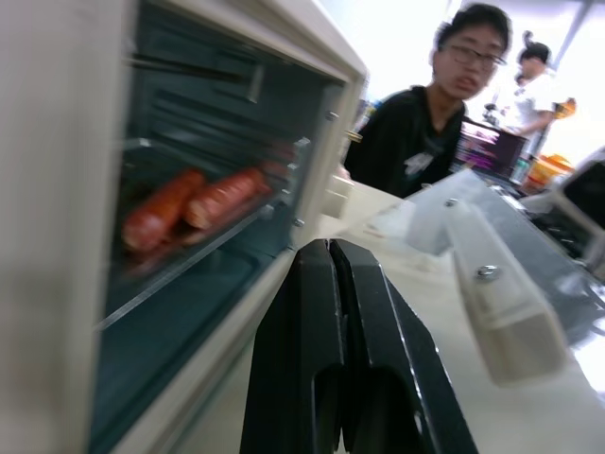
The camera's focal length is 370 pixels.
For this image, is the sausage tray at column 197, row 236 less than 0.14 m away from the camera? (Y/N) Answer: N.
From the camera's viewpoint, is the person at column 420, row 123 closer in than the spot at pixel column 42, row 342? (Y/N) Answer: N.
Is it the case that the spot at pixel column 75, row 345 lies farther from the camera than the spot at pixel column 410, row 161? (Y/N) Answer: N.
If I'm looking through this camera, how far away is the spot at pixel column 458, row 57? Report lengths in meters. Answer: 0.919 m.
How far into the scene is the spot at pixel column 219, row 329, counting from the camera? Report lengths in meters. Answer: 0.232 m.
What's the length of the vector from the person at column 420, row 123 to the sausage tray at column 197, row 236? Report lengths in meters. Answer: 0.896 m.
